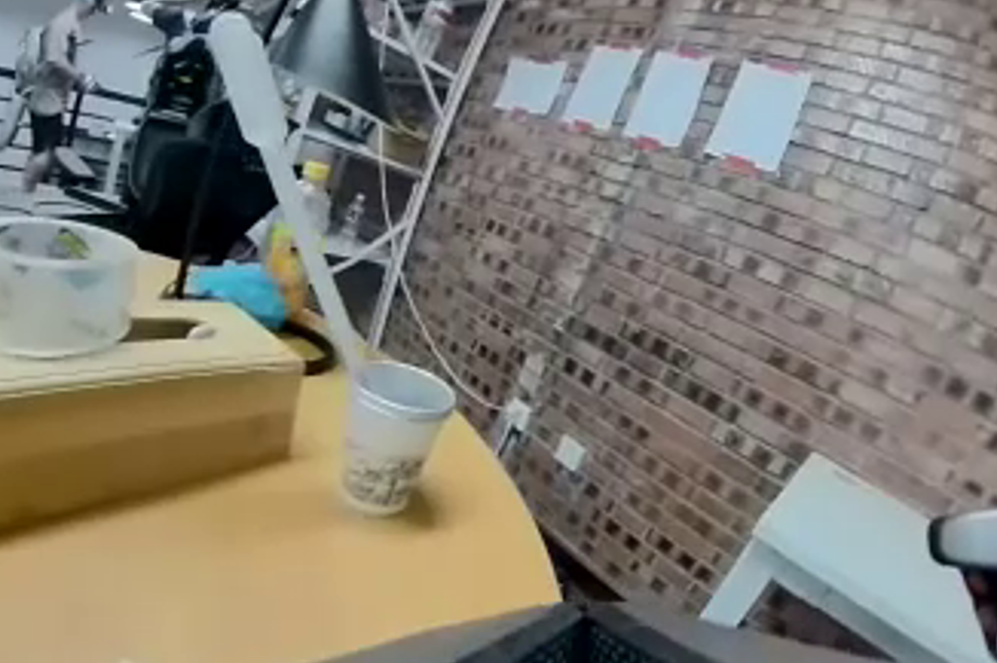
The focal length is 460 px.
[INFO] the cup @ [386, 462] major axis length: 11.0 cm
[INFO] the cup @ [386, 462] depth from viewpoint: 29.8 cm
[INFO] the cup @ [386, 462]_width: 5.7 cm
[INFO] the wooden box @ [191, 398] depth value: 23.8 cm
